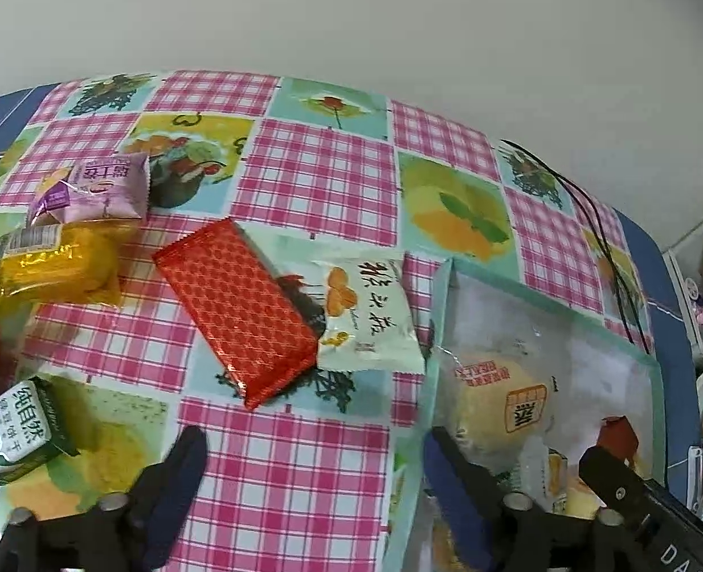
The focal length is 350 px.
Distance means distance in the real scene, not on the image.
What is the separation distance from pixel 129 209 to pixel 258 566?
0.228m

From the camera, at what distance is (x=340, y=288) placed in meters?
0.204

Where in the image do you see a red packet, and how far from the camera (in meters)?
(237, 311), 0.192 meters

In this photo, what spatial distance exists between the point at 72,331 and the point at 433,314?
9.16 inches

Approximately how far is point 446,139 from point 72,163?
364 mm

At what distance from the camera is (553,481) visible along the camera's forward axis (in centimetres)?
15.6

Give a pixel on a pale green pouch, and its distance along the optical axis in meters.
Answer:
(366,313), 0.202 meters

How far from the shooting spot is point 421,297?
0.794 feet

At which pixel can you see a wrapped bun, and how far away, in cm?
(502,405), 16.7 cm

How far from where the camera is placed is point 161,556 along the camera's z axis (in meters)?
0.052

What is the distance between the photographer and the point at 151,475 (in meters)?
0.067

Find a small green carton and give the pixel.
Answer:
(21,430)

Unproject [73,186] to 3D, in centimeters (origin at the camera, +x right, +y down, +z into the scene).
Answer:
(-18.2, -7.7, 17.5)

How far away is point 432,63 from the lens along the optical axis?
321 millimetres

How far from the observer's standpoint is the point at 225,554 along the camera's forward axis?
134 mm

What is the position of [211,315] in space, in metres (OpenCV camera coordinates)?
(-0.079, 0.015, 0.187)

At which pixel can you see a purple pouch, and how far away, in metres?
(101, 188), 0.183 metres

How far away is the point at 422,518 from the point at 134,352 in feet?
0.645

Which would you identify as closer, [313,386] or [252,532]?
[252,532]

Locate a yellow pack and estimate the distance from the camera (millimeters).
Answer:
(55,271), 148 millimeters

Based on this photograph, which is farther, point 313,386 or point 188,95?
point 188,95

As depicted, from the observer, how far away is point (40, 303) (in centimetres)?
16.7

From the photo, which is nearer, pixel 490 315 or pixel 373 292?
pixel 373 292
